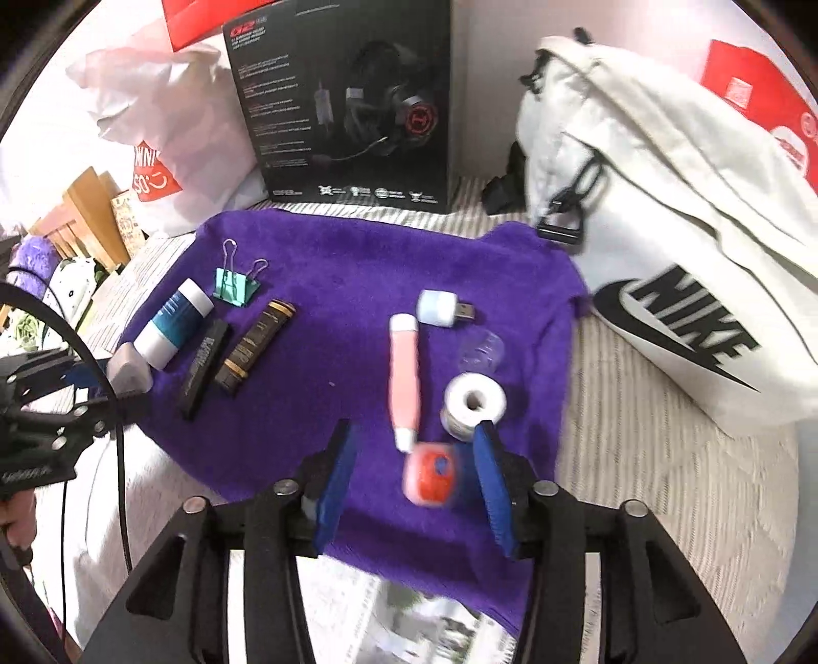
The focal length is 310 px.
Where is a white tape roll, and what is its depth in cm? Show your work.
Position in the image: (473, 397)
Edges: (442, 423), (499, 384)
Apparent size = √((499 − 442)² + (423 − 384)²) = 69 px
Real size ≈ 3.6 cm
Distance = focal length × real size / apparent size = 310 × 3.6 / 69 = 16.2 cm
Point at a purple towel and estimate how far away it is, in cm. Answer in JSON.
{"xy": [347, 273], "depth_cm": 24.0}
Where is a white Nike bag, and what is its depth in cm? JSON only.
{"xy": [657, 229], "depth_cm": 13.0}
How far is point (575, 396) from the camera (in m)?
0.188
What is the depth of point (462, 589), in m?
0.123
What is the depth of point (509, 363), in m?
0.194
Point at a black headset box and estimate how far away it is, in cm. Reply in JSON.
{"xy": [342, 86], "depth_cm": 18.8}
